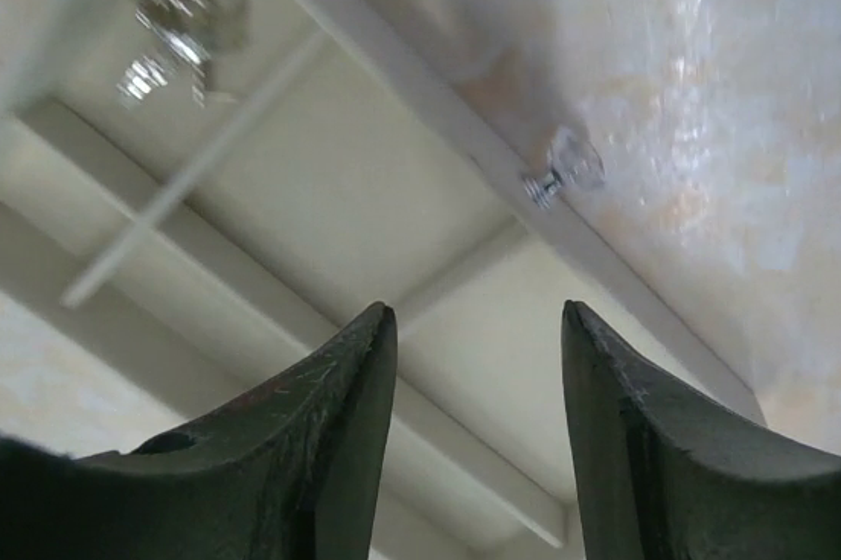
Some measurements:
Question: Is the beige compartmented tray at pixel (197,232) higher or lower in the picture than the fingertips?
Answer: higher

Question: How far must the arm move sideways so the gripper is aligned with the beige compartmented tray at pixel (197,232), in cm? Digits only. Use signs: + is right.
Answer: -9.0

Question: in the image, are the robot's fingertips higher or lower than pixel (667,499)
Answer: higher

